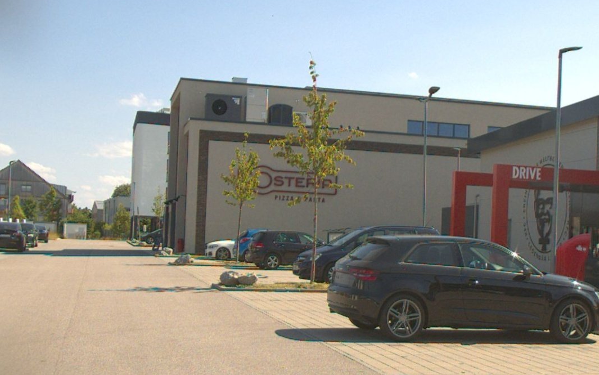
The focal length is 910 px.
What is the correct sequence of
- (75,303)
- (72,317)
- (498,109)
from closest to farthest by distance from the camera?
(72,317), (75,303), (498,109)

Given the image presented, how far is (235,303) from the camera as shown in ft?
59.8

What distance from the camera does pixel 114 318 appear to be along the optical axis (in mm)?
15268

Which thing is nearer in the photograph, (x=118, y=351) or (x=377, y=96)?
(x=118, y=351)

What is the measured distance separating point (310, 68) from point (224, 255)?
21.3 m

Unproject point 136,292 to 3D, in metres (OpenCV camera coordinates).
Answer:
(-3.83, 2.36, 21.43)

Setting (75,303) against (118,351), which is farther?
(75,303)

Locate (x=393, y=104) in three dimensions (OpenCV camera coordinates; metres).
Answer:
(5.71, -4.76, 54.85)

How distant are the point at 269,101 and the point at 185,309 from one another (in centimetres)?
3697

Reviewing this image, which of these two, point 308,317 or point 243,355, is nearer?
point 243,355

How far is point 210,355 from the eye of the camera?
35.4 ft

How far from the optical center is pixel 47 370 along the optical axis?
9.70m

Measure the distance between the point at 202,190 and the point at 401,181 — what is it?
11149mm

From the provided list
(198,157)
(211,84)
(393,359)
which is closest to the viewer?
(393,359)

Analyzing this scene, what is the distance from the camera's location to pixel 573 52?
22836 mm

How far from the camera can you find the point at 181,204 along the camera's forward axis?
170ft

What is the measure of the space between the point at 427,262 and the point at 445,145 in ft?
126

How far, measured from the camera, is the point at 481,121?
5601 centimetres

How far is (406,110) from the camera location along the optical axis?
2166 inches

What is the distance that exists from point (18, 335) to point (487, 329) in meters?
6.68

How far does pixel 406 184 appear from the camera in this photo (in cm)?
5114

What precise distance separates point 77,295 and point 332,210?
3024cm

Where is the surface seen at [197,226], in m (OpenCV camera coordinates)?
(-5.44, 1.98, 48.45)
